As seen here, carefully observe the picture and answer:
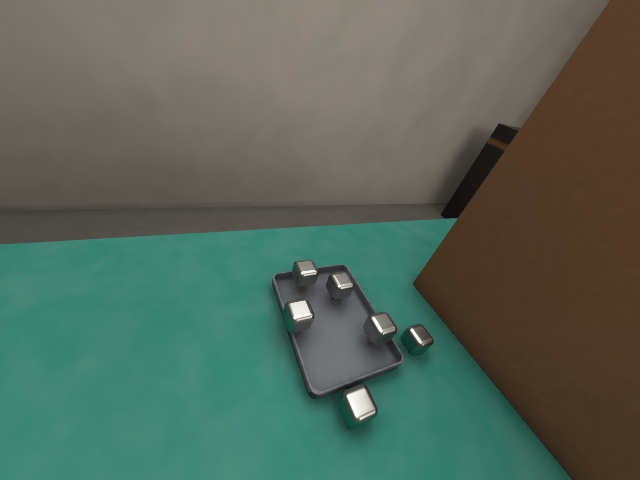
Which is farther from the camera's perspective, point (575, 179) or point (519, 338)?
point (519, 338)

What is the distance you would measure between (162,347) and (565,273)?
40.6cm

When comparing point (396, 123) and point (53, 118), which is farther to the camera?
point (396, 123)

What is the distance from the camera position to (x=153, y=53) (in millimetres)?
1090

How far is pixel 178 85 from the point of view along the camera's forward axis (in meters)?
1.193

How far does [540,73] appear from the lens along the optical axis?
6.569 feet

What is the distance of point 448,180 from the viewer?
2.444m

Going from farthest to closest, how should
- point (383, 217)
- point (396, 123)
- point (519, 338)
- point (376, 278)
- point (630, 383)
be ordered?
point (383, 217) > point (396, 123) > point (376, 278) > point (519, 338) > point (630, 383)

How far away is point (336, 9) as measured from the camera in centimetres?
123.4

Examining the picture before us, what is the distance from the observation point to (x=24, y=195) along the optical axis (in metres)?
1.243

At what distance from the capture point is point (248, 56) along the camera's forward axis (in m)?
1.223

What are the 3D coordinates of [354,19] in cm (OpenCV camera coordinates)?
(17.8, -113.8, 128.9)

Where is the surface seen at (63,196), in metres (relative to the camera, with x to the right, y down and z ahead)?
(-1.343, -0.228, 1.309)

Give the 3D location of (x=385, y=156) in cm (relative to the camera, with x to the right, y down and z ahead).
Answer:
(51.1, -65.2, 195.2)

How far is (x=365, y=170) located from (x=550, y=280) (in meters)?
1.816

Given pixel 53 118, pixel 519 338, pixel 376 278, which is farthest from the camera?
pixel 53 118

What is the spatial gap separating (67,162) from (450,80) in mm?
2318

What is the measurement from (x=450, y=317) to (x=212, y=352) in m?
0.315

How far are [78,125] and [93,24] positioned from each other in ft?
1.396

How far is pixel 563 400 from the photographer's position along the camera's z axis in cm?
25.0

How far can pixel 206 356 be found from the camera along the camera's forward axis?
0.849 feet

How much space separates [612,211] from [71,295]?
0.531 meters
